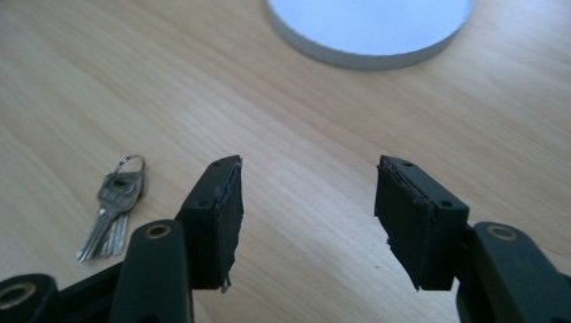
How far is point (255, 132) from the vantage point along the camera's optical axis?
20.0 centimetres

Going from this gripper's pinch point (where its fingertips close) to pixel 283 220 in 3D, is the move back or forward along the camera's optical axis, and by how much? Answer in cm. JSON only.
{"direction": "forward", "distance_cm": 6.3}

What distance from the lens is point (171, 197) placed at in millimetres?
184

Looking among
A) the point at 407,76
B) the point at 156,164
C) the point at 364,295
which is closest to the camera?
the point at 364,295

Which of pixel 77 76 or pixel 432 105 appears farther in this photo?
pixel 77 76

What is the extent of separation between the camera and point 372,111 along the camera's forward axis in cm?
20.4

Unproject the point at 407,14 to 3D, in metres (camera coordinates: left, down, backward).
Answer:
(-0.095, -0.115, -0.224)

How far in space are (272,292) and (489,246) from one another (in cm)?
12.3

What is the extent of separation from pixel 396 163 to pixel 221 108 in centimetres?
14.5

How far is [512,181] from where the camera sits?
181 mm

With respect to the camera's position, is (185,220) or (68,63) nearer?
(185,220)

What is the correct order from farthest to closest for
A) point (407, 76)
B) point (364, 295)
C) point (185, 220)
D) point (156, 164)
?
point (407, 76), point (156, 164), point (364, 295), point (185, 220)

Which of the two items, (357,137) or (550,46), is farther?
(550,46)

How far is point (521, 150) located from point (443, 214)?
169mm

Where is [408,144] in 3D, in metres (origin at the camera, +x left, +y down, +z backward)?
(-0.082, -0.012, -0.193)

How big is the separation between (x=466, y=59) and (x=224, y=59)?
0.18 metres

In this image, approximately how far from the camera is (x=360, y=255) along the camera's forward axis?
167 millimetres

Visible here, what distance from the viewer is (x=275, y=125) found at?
0.661 feet

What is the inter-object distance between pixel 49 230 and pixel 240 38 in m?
0.19

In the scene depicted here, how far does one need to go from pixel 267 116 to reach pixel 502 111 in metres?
0.16

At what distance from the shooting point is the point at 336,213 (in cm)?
17.6

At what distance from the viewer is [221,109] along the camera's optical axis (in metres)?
0.21

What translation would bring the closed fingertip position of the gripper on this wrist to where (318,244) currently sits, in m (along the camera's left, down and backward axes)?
(-0.011, 0.039, -0.057)

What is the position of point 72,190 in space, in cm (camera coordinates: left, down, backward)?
(13.7, 1.8, -18.8)

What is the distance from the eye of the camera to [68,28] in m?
0.25

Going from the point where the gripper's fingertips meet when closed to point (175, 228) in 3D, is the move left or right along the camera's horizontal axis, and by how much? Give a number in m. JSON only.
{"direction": "left", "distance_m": 0.035}

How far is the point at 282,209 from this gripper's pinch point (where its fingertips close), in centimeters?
7.0
